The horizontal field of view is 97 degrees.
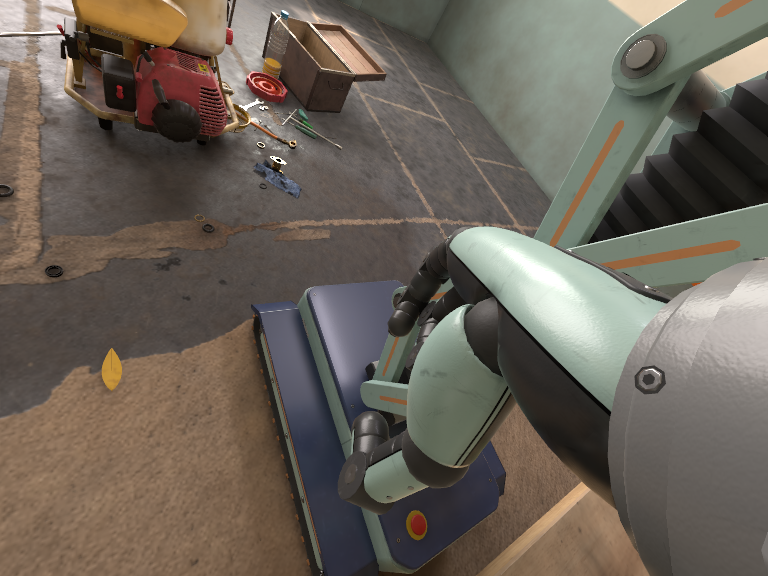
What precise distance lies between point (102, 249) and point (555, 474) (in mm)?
1518

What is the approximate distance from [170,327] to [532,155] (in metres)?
2.864

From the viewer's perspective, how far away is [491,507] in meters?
0.763

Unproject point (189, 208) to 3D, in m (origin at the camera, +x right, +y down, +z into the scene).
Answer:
(-0.604, -0.247, 1.063)

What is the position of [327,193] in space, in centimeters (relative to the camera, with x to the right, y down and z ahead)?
(-23.6, -39.4, 142.7)

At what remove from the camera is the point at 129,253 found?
897 millimetres

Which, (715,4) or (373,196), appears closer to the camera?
(715,4)

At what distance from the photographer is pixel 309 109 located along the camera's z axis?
1.714 metres

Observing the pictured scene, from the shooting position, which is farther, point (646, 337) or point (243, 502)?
point (243, 502)

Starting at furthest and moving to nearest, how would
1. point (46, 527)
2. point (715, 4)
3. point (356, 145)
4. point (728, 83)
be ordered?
point (728, 83), point (356, 145), point (46, 527), point (715, 4)

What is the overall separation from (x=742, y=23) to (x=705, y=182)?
12.4 cm

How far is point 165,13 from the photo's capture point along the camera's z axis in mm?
912

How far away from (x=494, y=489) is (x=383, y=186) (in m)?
1.320

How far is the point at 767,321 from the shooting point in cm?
3.7

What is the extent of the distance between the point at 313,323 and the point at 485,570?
2.078 ft

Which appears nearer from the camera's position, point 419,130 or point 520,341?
point 520,341

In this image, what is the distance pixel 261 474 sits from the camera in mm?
761

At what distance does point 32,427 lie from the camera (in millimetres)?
632

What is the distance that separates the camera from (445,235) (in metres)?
1.679

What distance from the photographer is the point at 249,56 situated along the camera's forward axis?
1.749 m

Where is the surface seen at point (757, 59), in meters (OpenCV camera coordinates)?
(1.947, -1.191, 1.784)

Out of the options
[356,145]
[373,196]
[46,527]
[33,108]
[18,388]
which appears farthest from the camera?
[356,145]
